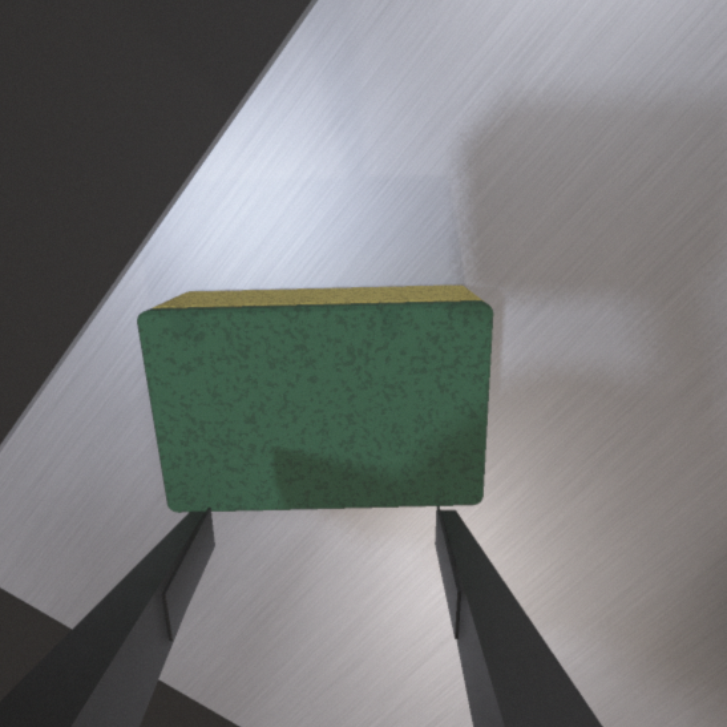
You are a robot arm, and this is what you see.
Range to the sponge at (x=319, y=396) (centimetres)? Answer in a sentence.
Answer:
Relative to the camera, the sponge at (x=319, y=396) sits at a depth of 13.8 cm.
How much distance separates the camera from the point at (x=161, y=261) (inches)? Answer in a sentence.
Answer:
The point at (x=161, y=261) lies at roughly 6.4 in from the camera.
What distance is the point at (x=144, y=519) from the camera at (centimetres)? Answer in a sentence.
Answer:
In camera coordinates, the point at (x=144, y=519) has a depth of 19.3 cm.
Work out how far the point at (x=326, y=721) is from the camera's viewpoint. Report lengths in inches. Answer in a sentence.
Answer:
The camera sees the point at (x=326, y=721) at a depth of 8.9 in.
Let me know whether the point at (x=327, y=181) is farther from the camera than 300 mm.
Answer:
No.
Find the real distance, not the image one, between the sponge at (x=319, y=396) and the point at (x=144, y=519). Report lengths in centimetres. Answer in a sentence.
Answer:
The distance of the sponge at (x=319, y=396) from the point at (x=144, y=519) is about 10.5 cm.
